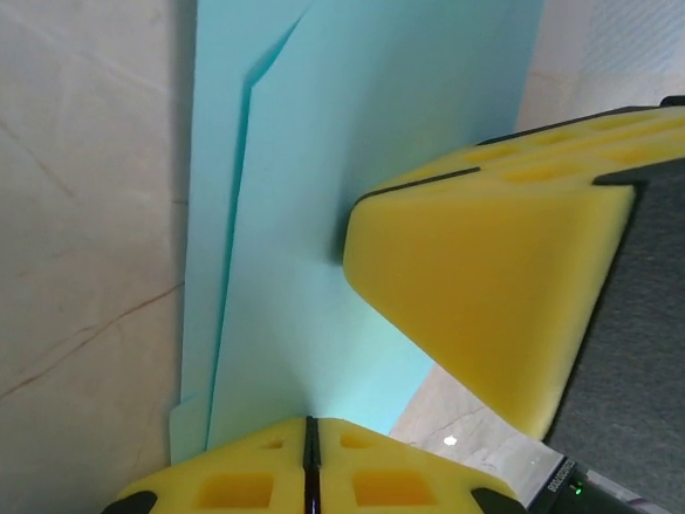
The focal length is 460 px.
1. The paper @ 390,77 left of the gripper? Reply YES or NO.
NO
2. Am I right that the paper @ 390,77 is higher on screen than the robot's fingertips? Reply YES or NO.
YES
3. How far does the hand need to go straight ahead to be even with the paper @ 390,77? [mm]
around 16 mm
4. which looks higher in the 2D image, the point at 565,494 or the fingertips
the fingertips
